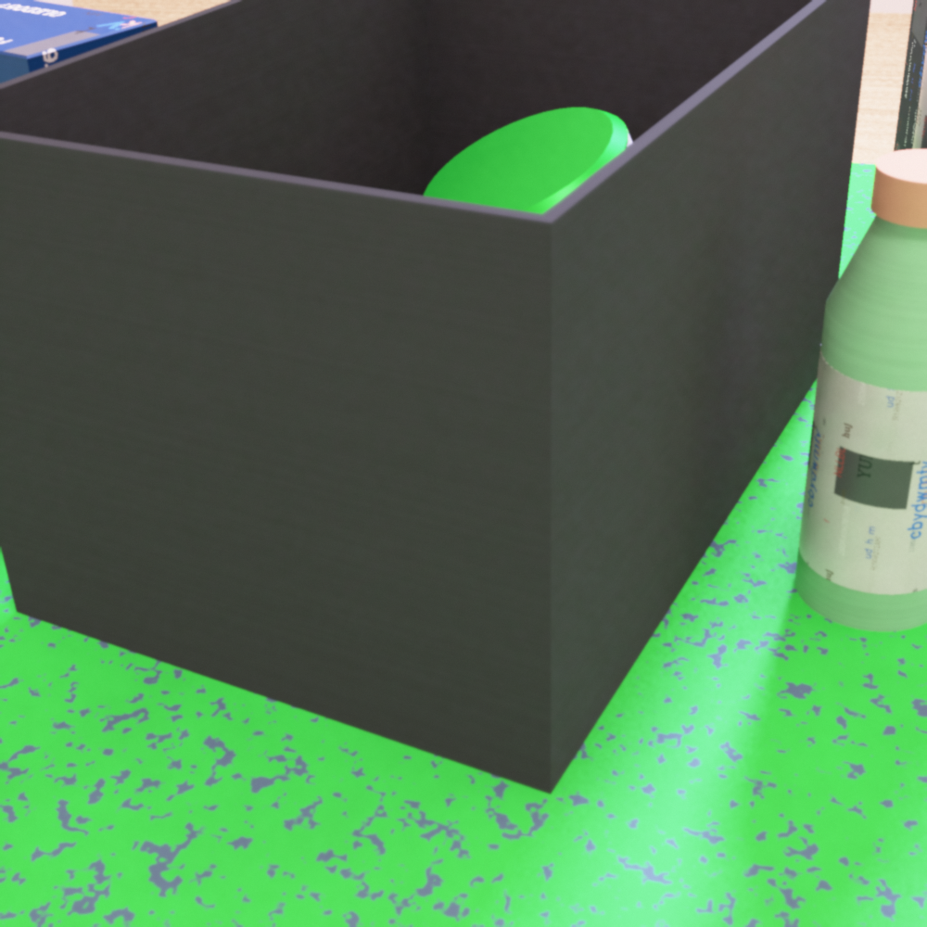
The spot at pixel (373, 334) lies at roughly 34.0 cm from the camera.
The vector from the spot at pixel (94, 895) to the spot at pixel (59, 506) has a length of 12.5 cm.
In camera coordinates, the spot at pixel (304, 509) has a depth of 38.0 cm.
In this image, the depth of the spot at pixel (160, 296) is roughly 36.7 cm.
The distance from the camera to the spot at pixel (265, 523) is 39.0 cm.
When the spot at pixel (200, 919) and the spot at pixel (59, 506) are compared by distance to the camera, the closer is the spot at pixel (200, 919).
